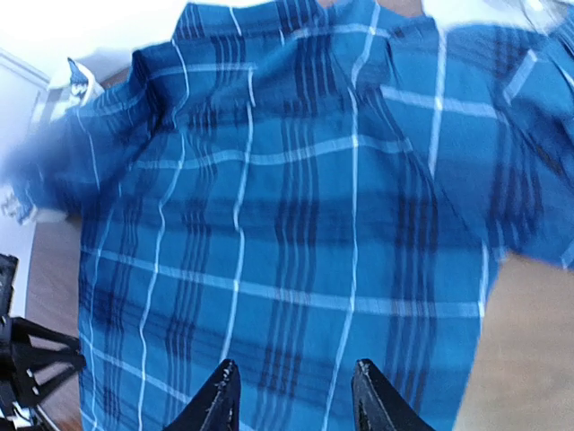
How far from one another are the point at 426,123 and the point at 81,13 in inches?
22.79

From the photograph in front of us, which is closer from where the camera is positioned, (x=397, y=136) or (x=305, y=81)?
(x=397, y=136)

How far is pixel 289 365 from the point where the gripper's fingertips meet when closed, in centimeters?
13.9

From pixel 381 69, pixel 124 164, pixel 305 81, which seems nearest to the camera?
pixel 381 69

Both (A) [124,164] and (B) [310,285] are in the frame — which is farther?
(A) [124,164]

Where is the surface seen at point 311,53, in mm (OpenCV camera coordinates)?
(19, -151, 259)

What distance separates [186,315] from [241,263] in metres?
0.080

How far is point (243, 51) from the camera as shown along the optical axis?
0.286 m

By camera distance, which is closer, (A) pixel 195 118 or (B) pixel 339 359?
(B) pixel 339 359

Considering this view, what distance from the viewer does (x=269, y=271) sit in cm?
24.7

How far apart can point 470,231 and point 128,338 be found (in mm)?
349

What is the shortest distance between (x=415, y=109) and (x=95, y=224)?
39.1cm

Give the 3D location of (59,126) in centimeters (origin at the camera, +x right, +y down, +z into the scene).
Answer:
(-30.4, -11.5, 30.8)

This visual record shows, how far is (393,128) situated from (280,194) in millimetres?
108

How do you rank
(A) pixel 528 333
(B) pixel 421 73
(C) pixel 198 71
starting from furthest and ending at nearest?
(C) pixel 198 71 → (B) pixel 421 73 → (A) pixel 528 333

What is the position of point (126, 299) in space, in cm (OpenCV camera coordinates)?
(-18.8, 9.7, 30.2)

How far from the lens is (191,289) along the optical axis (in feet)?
0.901

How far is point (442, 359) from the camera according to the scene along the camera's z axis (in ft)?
0.573

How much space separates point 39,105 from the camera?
419 millimetres

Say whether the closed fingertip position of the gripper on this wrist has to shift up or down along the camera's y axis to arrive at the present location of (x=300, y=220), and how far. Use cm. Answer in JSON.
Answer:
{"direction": "up", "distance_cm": 4.9}

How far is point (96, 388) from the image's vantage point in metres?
0.300

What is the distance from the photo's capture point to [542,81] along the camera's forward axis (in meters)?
0.149

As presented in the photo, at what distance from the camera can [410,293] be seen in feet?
0.639

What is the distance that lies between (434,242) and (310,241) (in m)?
0.095

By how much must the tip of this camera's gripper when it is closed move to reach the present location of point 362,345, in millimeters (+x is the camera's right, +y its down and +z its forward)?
(49, 38, 105)

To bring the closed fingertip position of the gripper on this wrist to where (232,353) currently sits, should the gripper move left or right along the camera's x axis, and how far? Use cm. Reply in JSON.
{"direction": "left", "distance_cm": 5.2}

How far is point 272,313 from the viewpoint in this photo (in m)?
0.236
